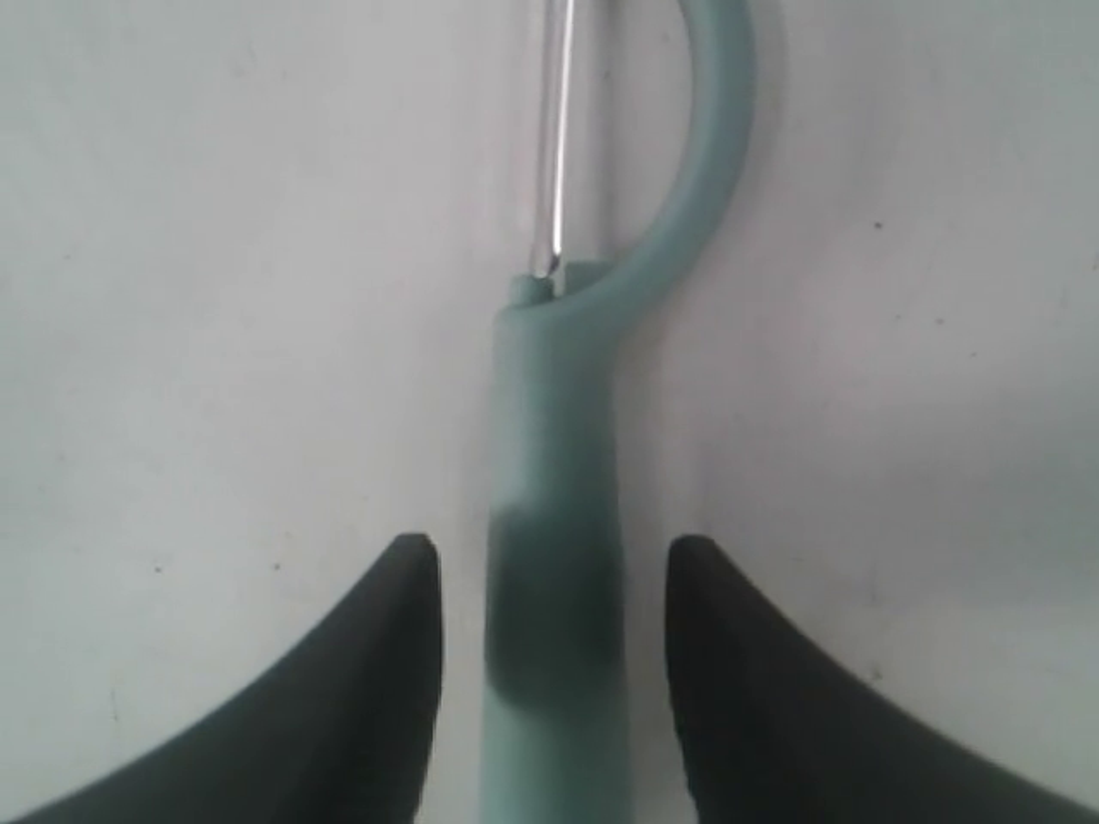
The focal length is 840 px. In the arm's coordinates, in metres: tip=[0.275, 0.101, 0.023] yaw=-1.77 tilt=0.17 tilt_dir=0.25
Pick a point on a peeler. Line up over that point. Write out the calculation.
Peeler: pixel (555, 393)
Going straight down, the gripper lands at: (543, 600)
Gap right in the picture ≈ 0.001 m
Gap up in the picture ≈ 0.029 m
Picture right, in the arm's axes = (cos(yaw), sin(yaw)) = (cos(-1.77), sin(-1.77)) = (-0.198, -0.980)
Picture up, in the arm's axes = (-sin(yaw), cos(yaw)) = (0.980, -0.198)
Move = gap right · picture right + gap up · picture up = 0.001 · (-0.198, -0.980) + 0.029 · (0.980, -0.198) = (0.028, -0.007) m
Goal = tip + move = (0.275, 0.101) + (0.028, -0.007) = (0.303, 0.094) m
Distance to move = √(0.028² + (-0.007)²) = 0.029 m
Lined up to begin with (within 0.02 m)? 0.029 ≥ 0.02, so no
